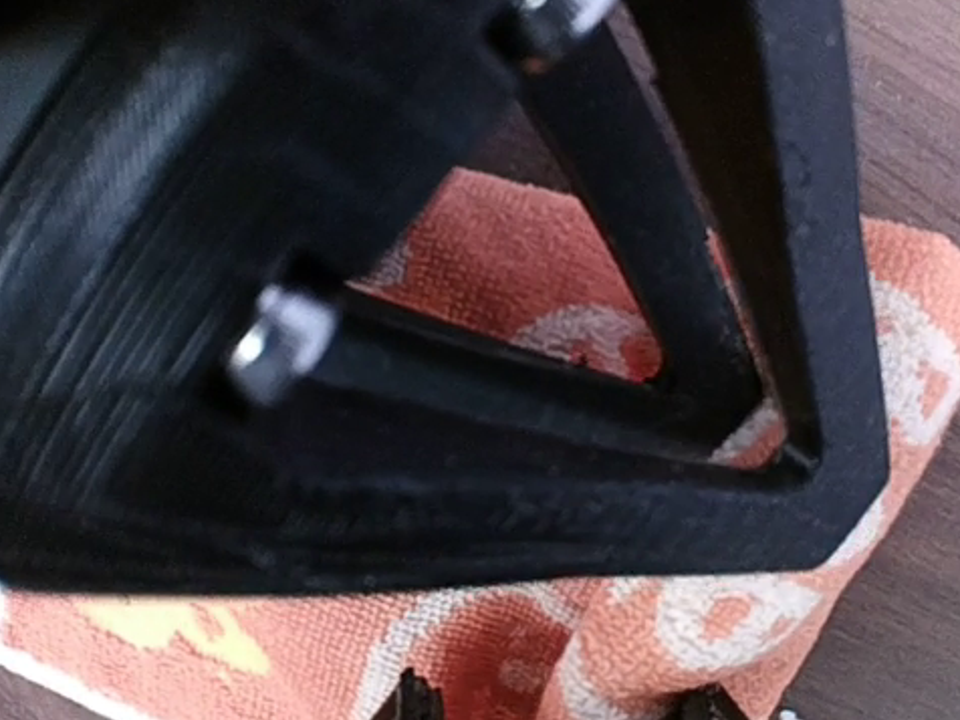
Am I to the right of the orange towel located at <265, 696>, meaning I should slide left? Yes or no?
Yes

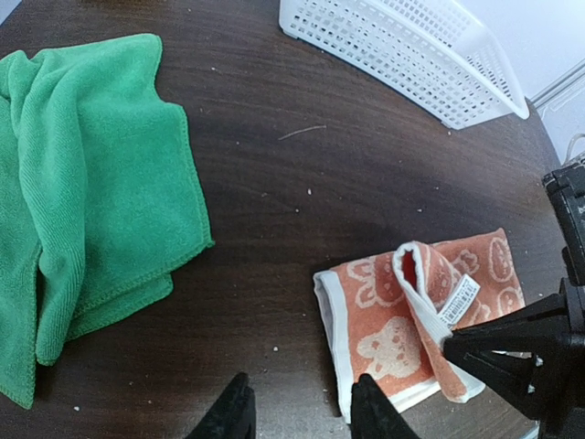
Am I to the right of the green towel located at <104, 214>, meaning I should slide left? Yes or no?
Yes

